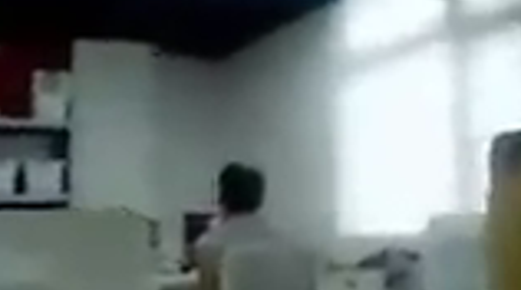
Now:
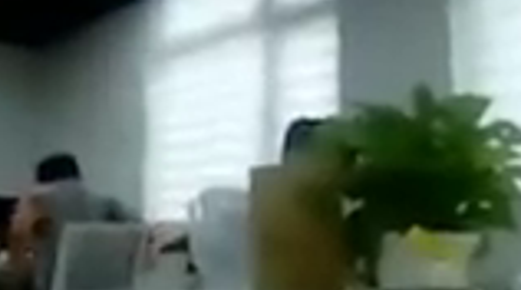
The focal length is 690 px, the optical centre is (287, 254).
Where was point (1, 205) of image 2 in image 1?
[193, 222]
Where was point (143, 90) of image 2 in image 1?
[329, 103]
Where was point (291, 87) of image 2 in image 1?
[484, 98]
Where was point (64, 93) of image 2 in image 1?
[247, 107]
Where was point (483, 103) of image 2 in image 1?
out of view
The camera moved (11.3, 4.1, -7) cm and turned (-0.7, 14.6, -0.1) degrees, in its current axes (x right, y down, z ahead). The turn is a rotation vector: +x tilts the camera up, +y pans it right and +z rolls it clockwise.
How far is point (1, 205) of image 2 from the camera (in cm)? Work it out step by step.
Same point in image 1: (193, 222)
Lens distortion: too large to triangulate
Depth ≈ 329.3 cm
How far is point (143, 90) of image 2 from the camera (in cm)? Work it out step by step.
Same point in image 1: (329, 103)
Lens distortion: too large to triangulate
Depth ≈ 458.2 cm
